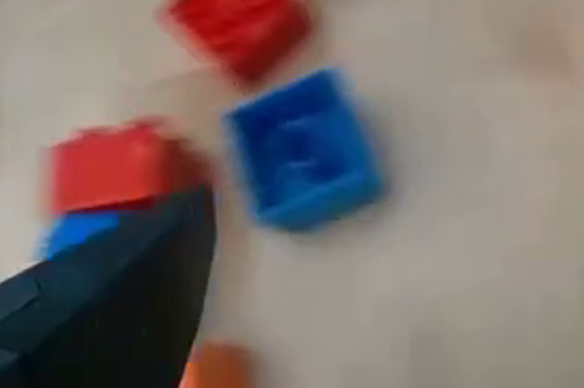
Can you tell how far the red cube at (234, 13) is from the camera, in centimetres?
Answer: 19.8
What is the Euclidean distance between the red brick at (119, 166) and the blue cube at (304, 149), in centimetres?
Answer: 4.7
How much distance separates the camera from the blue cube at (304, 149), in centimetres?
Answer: 17.8
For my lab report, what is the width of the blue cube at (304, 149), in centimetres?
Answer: 3.3
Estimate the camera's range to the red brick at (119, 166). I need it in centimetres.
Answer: 17.5
